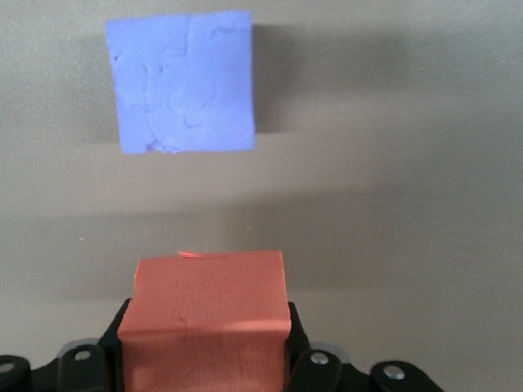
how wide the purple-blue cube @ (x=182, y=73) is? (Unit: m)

roughly 0.057 metres

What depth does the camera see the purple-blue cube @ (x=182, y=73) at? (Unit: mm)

roughly 168 millimetres

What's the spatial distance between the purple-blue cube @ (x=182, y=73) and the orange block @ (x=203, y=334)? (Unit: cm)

roughly 10.3 centimetres

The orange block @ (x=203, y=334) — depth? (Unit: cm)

roughly 12.3 centimetres

